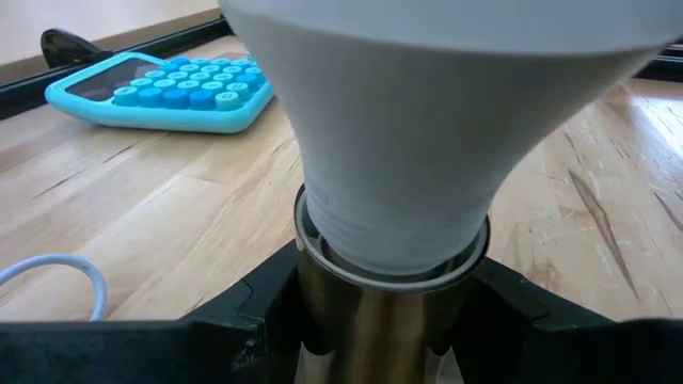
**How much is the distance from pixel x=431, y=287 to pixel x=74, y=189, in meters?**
About 0.222m, straight-line.

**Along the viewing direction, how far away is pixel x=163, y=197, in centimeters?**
It's roughly 19.5cm from the lens.

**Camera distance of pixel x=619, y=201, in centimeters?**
I'd estimate 19.2cm.

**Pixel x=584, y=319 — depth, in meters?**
That's 0.059m.

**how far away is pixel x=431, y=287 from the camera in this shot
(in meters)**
I'd estimate 0.069m.

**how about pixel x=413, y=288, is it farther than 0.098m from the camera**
no

